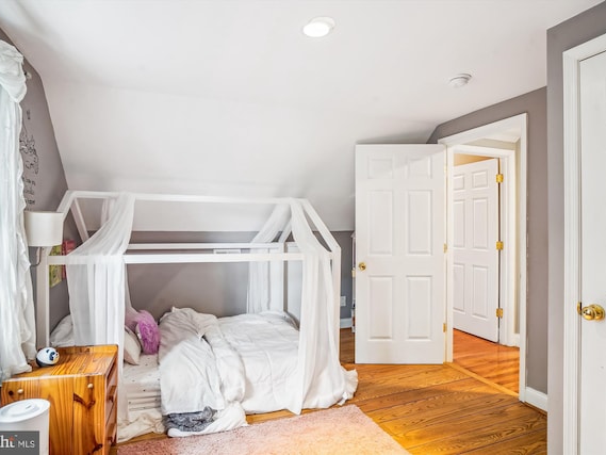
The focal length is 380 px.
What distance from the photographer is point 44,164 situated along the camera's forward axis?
257 centimetres

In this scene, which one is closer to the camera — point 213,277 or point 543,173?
point 543,173

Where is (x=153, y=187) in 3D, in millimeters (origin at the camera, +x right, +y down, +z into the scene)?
(-1308, -355, 3373)

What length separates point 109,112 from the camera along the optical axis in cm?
278

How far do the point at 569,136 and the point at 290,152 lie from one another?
214cm

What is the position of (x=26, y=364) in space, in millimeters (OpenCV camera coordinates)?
(-1258, 624, 1752)

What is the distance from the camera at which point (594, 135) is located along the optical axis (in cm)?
168

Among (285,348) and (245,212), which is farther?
(245,212)

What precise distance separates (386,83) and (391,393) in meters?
2.22

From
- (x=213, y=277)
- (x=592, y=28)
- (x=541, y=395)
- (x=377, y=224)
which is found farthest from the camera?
(x=213, y=277)

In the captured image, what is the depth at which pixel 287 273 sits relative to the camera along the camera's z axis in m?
3.89

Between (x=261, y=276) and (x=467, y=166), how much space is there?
2.73 metres

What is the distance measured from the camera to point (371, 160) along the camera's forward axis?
135 inches

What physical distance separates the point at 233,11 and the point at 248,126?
1.43 metres

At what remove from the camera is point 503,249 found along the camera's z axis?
408 centimetres

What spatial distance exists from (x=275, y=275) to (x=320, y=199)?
903mm

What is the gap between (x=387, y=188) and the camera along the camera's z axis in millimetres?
3422

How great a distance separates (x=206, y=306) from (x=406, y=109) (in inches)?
108

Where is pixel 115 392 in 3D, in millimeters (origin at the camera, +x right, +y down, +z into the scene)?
(-1023, 902, 2100)

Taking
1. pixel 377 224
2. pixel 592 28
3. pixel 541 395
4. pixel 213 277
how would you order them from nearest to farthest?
pixel 592 28 < pixel 541 395 < pixel 377 224 < pixel 213 277

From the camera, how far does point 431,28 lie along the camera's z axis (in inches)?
71.3

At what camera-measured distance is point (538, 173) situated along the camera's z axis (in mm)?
2681

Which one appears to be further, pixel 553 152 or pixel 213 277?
pixel 213 277
